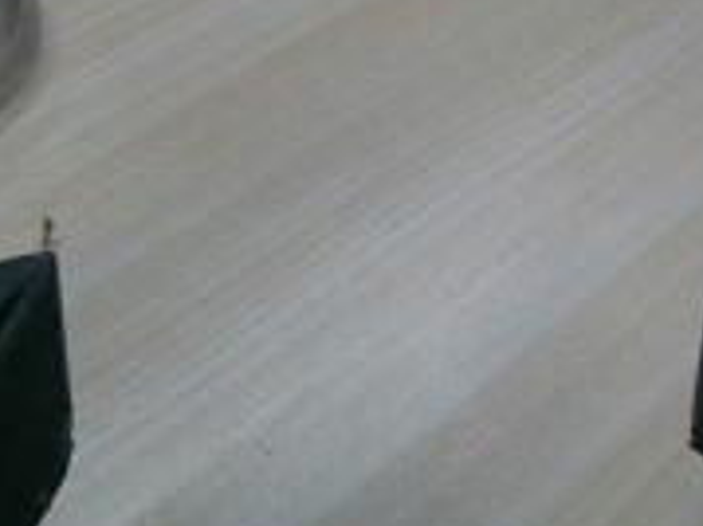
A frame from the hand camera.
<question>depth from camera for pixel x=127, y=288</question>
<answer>Approximately 149 mm.</answer>
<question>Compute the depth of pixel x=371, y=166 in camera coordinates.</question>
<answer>Approximately 165 mm.</answer>
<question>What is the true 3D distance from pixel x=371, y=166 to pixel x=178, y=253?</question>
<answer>Approximately 41 mm.</answer>
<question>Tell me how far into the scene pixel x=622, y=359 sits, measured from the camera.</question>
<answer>Approximately 147 mm.</answer>
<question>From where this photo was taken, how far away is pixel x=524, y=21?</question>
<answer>Approximately 188 mm.</answer>
